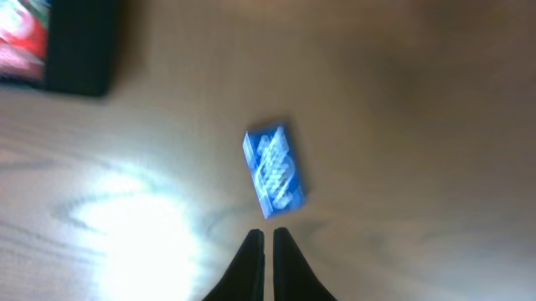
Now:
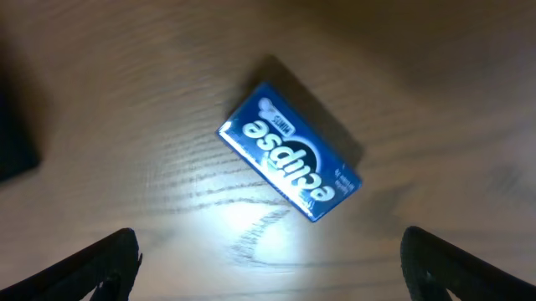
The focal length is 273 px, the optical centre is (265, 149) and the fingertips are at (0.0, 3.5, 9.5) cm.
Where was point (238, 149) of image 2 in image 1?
[247, 157]
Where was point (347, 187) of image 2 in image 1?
[295, 205]
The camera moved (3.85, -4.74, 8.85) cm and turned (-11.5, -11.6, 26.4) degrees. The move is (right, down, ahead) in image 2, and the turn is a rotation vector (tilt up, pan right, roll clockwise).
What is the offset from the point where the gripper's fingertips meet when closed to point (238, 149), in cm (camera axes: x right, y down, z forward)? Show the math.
Match in image 1: (247, 157)
Lens distortion: small
Corrected for the turn = (247, 157) rotated by (11.5, 11.6, -26.4) degrees = (294, 98)
Shift in x = 294 - 238 = 56 px
Pixels from centre = 294 - 265 = 29 px
Depth = (focal length * move right - pixels from centre * move ahead) / shift = (273 * 3.85 - 29 * 8.85) / 56 = (1051.05 - 256.65) / 56 = 794.4 / 56 = 14.2 cm
Right of the camera = (x - centre x) * depth / focal length = (238 - 265) * 14.2 / 273 = -1.4 cm
Down from the camera = (y - centre y) * depth / focal length = (149 - 149) * 14.2 / 273 = 0.0 cm
From the fingertips = (right, down, depth) - fingertips = (-1.4, 0.0, 14.2) - (0.0, 3.5, 9.5) = (-1.4, -3.5, 4.7) cm
Would the fingertips close on that exact spot? no
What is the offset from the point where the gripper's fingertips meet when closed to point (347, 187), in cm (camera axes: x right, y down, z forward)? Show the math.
Match in image 1: (295, 205)
Lens distortion: small
Corrected for the turn = (295, 205) rotated by (11.5, 11.6, -26.4) degrees = (361, 120)
Shift in y = 120 - 187 = -67 px
Pixels from centre = 120 - 149 = -29 px
Depth = (focal length * move down - pixels from centre * move ahead) / shift = (273 * (-4.74) - (-29) * 8.85) / (-67) = (-1294.02 - (-256.65)) / (-67) = -1037.37 / (-67) = 15.5 cm
Right of the camera = (x - centre x) * depth / focal length = (347 - 265) * 15.5 / 273 = 4.7 cm
Down from the camera = (y - centre y) * depth / focal length = (187 - 149) * 15.5 / 273 = 2.2 cm
From the fingertips = (right, down, depth) - fingertips = (4.7, 2.2, 15.5) - (0.0, 3.5, 9.5) = (4.7, -1.3, 6.0) cm
Would the fingertips close on that exact spot? no
